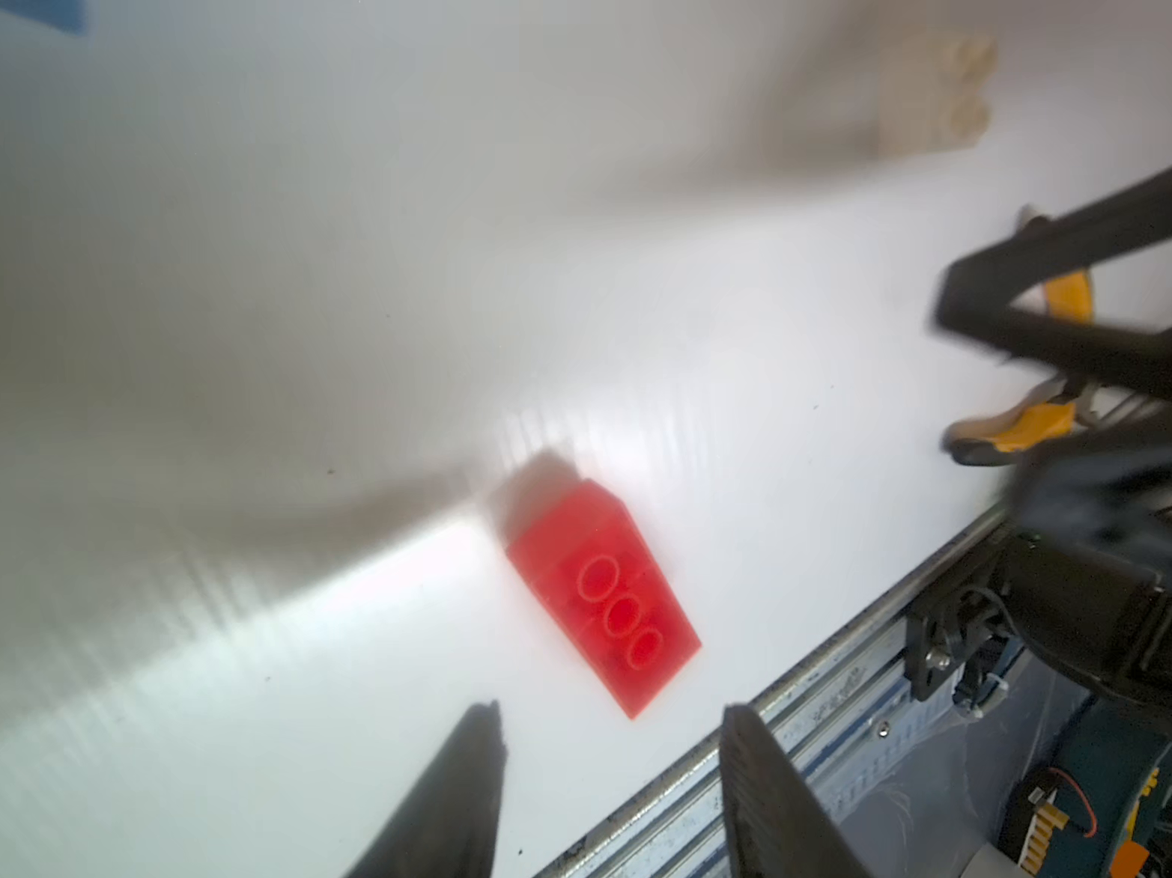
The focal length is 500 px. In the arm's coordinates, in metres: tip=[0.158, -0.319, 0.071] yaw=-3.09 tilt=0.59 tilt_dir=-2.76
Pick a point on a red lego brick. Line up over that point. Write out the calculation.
Red lego brick: pixel (582, 556)
Going straight down, the gripper lands at: (500, 579)
Error right in the picture ≈ 0.015 m
Error up in the picture ≈ 0.012 m
Picture right, in the arm's axes = (cos(yaw), sin(yaw)) = (cos(-3.09), sin(-3.09)) = (-0.999, -0.052)
Picture up, in the arm's axes = (-sin(yaw), cos(yaw)) = (0.052, -0.999)
Move = error right × picture right + error up × picture up = 0.015 × (-0.999, -0.052) + 0.012 × (0.052, -0.999) = (-0.014, -0.013) m
Goal = tip + move = (0.158, -0.319) + (-0.014, -0.013) = (0.144, -0.332) m
Distance to move = √((-0.014)² + (-0.013)²) = 0.019 m
Lined up before the move (within 0.02 m)? 0.019 < 0.02, so yes
